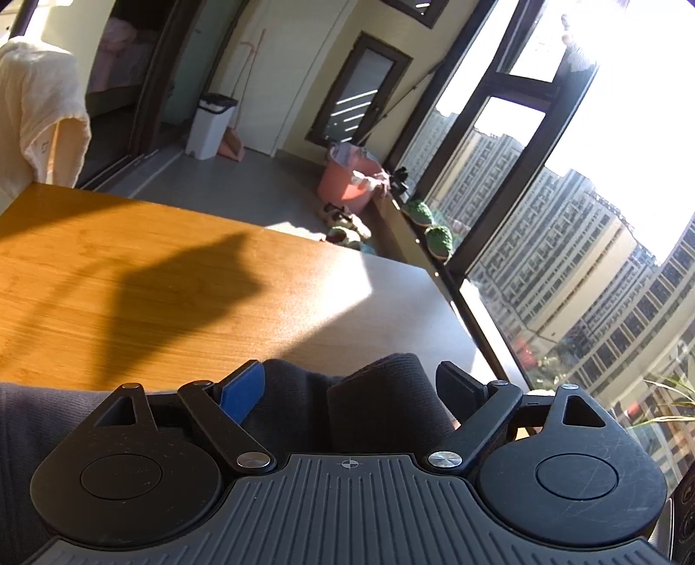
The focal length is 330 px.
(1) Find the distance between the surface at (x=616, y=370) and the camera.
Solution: I'd say 31.7 inches.
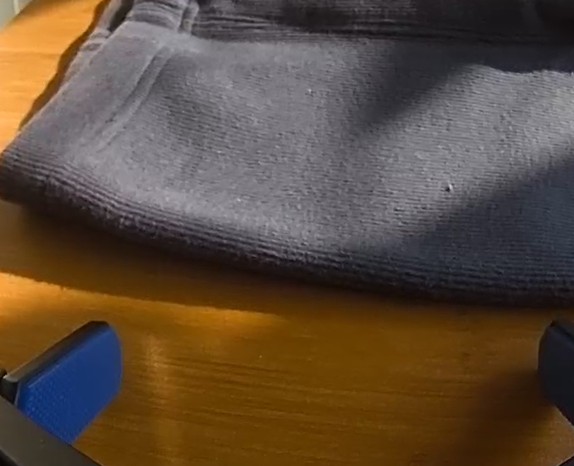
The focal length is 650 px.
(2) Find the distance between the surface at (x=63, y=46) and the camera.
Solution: I'd say 11.5 inches.
